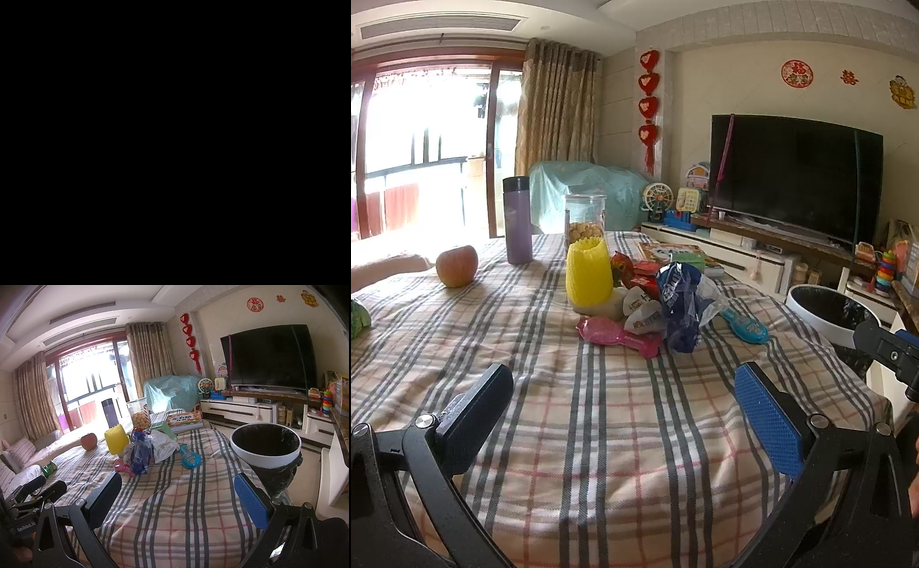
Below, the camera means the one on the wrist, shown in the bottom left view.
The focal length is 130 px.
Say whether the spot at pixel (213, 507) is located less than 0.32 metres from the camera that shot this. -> yes
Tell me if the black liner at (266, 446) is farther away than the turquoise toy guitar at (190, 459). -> yes
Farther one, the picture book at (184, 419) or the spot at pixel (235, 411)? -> the spot at pixel (235, 411)
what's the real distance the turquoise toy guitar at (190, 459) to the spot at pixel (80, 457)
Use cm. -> approx. 47.7 centimetres
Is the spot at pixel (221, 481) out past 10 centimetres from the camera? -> yes
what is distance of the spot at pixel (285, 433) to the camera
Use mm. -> approx. 307 millimetres
